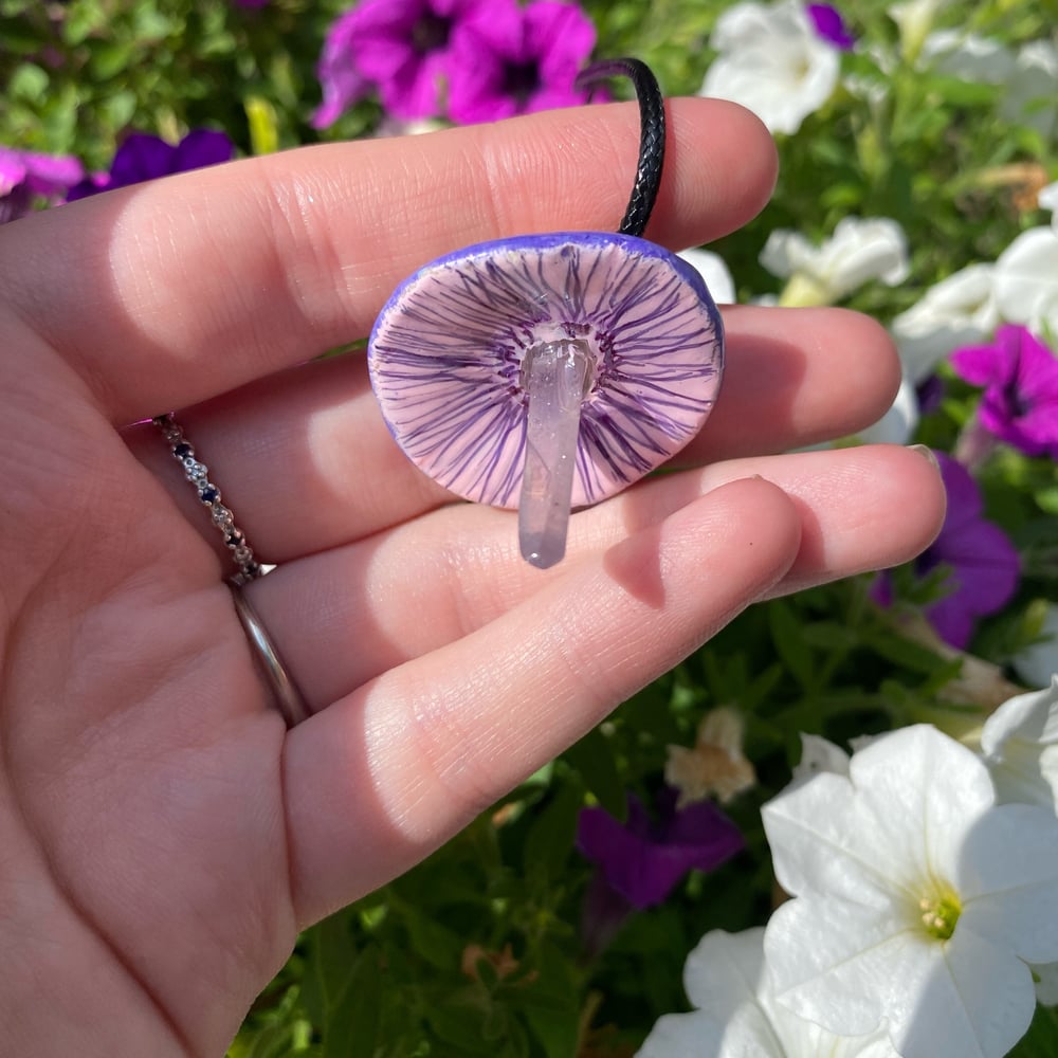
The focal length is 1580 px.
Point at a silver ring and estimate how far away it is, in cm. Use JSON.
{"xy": [211, 499], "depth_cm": 17.4}
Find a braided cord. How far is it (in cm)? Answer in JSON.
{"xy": [645, 134], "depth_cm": 15.9}
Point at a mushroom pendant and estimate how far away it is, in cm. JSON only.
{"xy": [550, 360], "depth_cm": 14.8}
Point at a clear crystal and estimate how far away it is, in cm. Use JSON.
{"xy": [550, 447], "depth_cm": 14.6}
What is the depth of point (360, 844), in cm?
15.7
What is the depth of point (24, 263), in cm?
16.4
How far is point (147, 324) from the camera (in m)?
0.165
